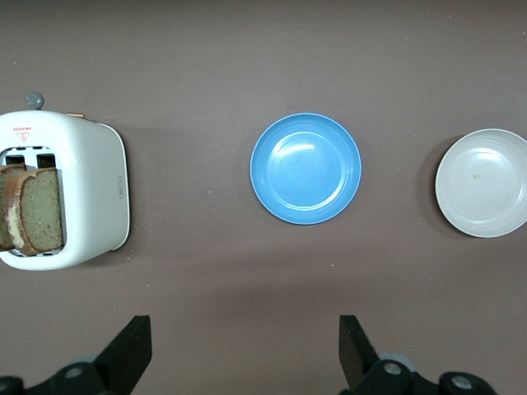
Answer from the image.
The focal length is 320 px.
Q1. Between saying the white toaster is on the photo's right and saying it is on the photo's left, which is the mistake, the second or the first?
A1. The first

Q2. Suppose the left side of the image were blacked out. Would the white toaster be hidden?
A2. Yes

